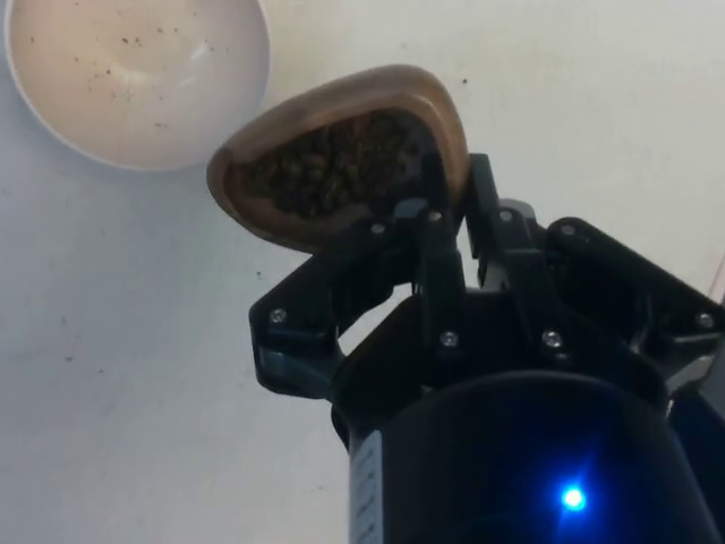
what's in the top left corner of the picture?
a whitish bowl
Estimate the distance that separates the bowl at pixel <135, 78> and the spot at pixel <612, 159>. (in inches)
Around 12.7 inches, point to point.
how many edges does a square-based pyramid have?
a square-based pyramid has eight edges.
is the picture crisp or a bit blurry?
a bit blurry
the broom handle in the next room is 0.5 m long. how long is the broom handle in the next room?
the broom handle is 0.5 m long.
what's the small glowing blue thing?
an indicator light
